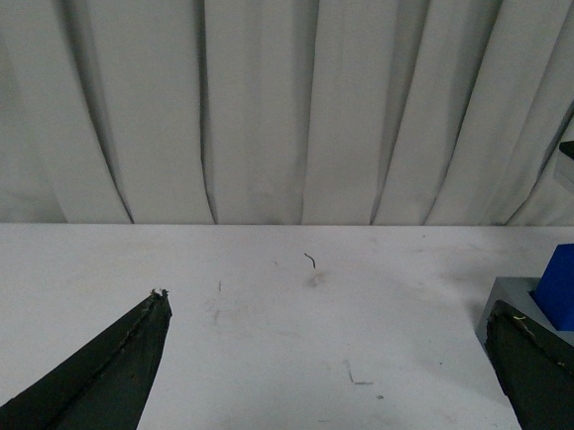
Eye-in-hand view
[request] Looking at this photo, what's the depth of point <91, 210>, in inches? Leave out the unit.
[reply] 22.5
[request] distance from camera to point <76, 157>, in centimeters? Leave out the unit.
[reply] 51.1
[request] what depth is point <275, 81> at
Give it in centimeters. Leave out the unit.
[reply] 46.2
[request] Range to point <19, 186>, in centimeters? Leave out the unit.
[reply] 55.6
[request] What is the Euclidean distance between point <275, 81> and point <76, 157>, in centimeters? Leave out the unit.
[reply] 27.6
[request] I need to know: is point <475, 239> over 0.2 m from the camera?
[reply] yes
